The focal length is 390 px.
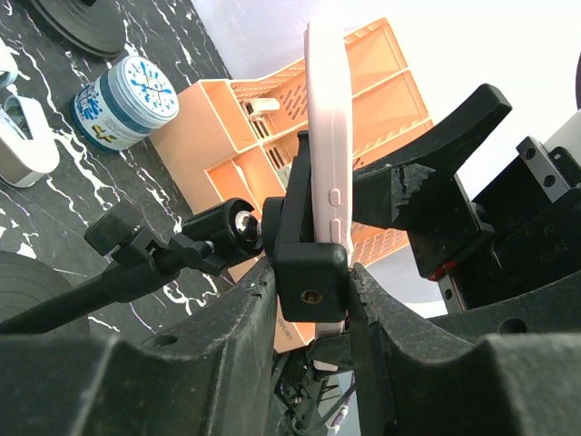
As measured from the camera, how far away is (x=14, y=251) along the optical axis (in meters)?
0.283

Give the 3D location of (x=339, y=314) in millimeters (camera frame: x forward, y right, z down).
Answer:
(90, 11, 22)

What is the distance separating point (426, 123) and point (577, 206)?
0.529 meters

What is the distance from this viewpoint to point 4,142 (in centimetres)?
28.0

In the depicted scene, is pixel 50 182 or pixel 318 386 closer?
pixel 50 182

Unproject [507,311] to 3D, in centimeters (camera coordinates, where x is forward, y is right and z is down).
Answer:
(14.0, 8.1, 3.5)

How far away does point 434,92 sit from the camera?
636 mm

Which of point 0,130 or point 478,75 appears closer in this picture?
point 0,130

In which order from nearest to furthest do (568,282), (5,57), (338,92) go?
(338,92) → (568,282) → (5,57)

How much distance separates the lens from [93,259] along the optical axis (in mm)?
331

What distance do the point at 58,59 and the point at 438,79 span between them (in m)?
0.527

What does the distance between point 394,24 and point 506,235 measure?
0.536 m

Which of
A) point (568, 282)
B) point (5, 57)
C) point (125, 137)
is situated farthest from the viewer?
point (125, 137)

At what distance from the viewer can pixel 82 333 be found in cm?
29.7

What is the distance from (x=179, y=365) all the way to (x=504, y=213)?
0.208m

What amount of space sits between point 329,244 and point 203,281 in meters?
0.331

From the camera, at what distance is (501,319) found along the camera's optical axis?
14.0 cm

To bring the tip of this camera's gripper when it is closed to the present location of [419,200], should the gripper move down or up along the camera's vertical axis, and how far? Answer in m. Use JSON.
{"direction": "up", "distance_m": 0.030}

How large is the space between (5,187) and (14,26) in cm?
15.9

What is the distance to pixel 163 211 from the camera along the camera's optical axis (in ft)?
1.396

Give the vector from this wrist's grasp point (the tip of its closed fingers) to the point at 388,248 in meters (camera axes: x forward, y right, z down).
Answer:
(0.486, 0.152, 0.031)

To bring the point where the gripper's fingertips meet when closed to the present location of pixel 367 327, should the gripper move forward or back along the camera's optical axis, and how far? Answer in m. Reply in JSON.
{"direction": "back", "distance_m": 0.067}

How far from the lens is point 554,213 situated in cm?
15.9

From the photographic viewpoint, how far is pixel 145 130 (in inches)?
14.77

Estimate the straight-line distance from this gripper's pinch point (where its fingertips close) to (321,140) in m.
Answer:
0.056

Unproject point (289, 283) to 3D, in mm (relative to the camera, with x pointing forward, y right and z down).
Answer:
(115, 0, 19)

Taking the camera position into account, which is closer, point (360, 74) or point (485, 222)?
point (485, 222)
